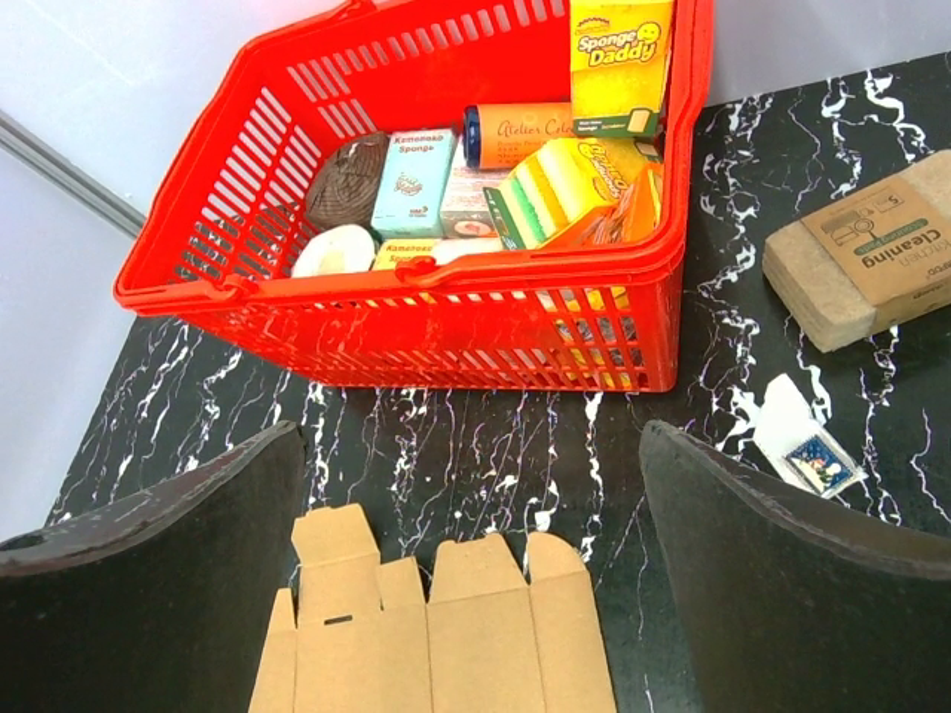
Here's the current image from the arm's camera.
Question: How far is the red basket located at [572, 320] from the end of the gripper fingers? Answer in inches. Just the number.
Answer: 9.7

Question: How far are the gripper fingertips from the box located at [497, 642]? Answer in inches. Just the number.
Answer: 14.6

